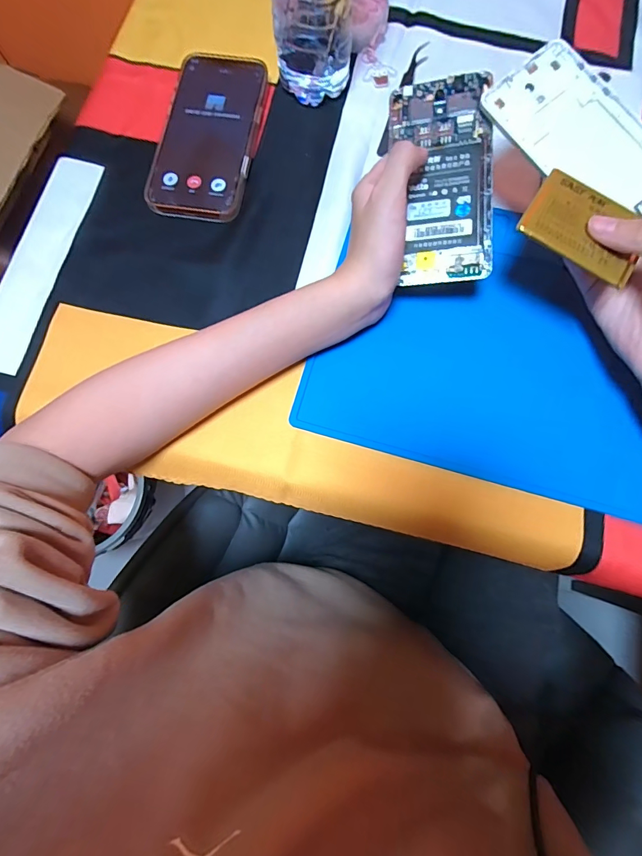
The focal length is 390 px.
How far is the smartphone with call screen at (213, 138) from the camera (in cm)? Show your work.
Edge pixels: (225, 57), (187, 218)
Real size across the view: about 14.8 cm
Size in pixels = sqrt((225 - 187)^2 + (218 - 57)^2) = 165 px
Depth = focal length * real size / size in pixels = 390 * 14.8 / 165 = 35.0 cm
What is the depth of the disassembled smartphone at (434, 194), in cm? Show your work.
Edge pixels: (438, 79), (443, 283)
Real size across the view: about 14.6 cm
Size in pixels = sqrt((443 - 438)^2 + (283 - 79)^2) = 204 px
Depth = focal length * real size / size in pixels = 390 * 14.6 / 204 = 27.9 cm
